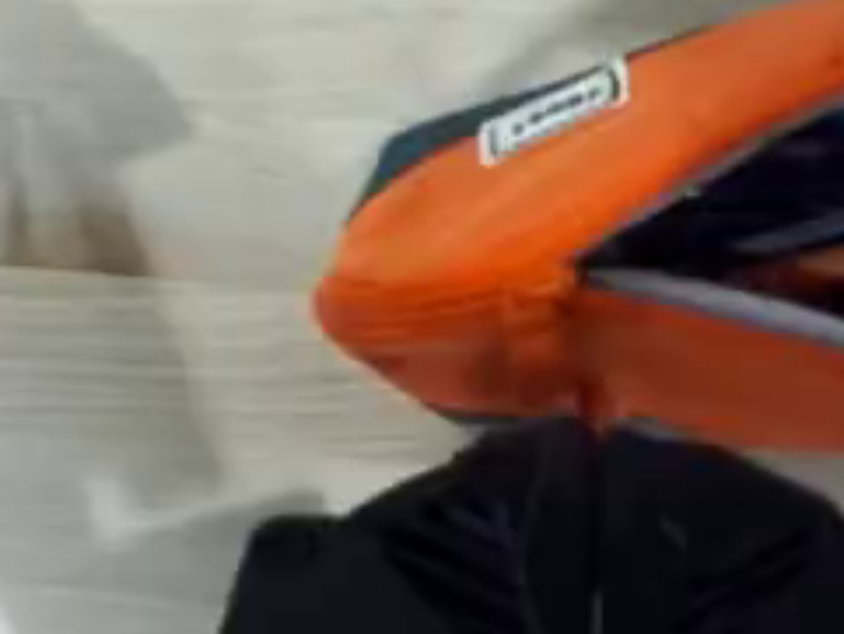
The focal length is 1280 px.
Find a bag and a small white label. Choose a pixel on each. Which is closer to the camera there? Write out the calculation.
Bag: at (509, 292), depth: about 24.1 cm
Small white label: at (593, 92), depth: about 28.7 cm
Comparison: 24.1 < 28.7
Answer: bag
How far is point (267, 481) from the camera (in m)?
0.36
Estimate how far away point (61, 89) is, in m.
0.34
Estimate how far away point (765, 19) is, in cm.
25.8
